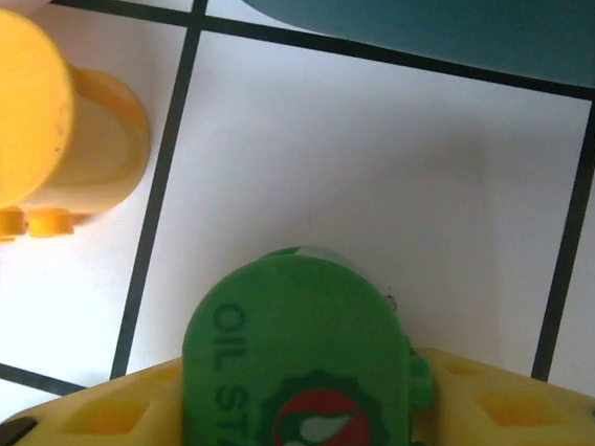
1. If this photo were flipped top-to-bottom, would the yellow lego at pixel 39,123 be to the right or left of the green arched lego at pixel 294,374?
Left.
2. Spin the picture half a turn in its own plane. Which side of the green arched lego at pixel 294,374 is the yellow lego at pixel 39,123 on then, left or right?
Right.
3. If the picture loses rows of pixels from its top, does the green arched lego at pixel 294,374 outlast the yellow lego at pixel 39,123?
Yes.
4. If someone viewed this photo upside down, would the yellow lego at pixel 39,123 look lower than the green arched lego at pixel 294,374 to them?
Yes.
